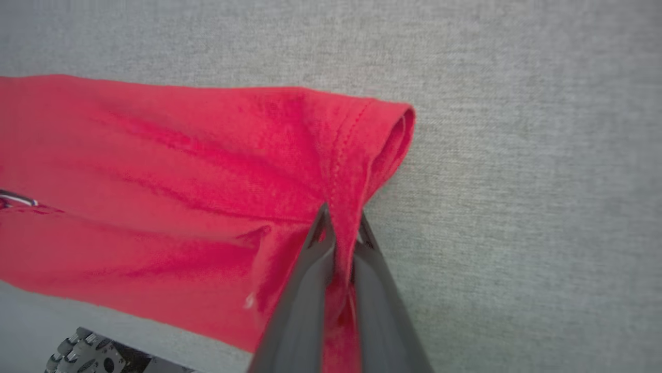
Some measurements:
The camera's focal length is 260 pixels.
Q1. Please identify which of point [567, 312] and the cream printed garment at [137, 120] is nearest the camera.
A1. Can't see any cream printed garment.

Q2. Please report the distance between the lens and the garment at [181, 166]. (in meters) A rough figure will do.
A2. 0.13

